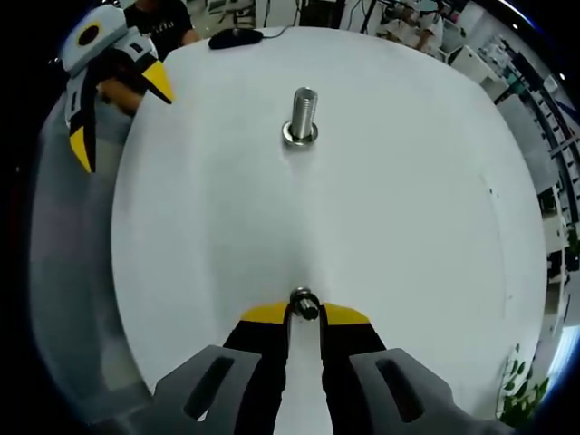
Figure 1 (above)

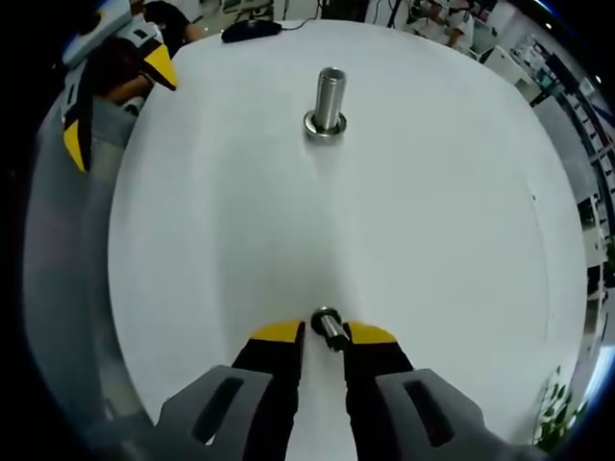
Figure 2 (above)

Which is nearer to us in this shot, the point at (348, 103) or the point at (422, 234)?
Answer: the point at (422, 234)
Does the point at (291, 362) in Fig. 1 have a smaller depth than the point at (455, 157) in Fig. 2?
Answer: yes
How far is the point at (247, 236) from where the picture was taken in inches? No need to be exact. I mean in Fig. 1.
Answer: 6 inches
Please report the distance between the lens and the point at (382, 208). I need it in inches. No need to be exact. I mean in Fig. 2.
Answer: 6 inches
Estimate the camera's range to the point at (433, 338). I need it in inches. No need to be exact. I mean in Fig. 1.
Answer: 6 inches
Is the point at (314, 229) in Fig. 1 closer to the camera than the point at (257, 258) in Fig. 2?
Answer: no
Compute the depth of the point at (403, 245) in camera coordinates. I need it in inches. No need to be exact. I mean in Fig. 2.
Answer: 6 inches
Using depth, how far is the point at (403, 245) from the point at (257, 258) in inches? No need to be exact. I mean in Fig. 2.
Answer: 4 inches
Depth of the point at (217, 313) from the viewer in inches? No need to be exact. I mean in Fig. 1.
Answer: 6 inches
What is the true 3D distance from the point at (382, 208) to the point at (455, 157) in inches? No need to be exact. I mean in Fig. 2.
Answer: 5 inches
